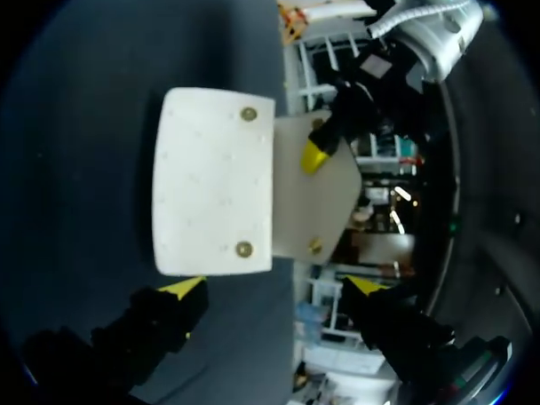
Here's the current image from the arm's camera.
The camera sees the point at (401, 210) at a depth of 9.2 ft.
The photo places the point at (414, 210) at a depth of 8.7 ft.
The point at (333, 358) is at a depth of 10.0 ft.
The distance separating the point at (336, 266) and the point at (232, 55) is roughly 11.0 ft.
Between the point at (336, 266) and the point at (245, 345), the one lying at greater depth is the point at (336, 266).
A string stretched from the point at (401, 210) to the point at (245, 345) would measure 11.3 ft.
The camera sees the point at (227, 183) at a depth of 0.6 ft.
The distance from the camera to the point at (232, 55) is 1.0 ft.
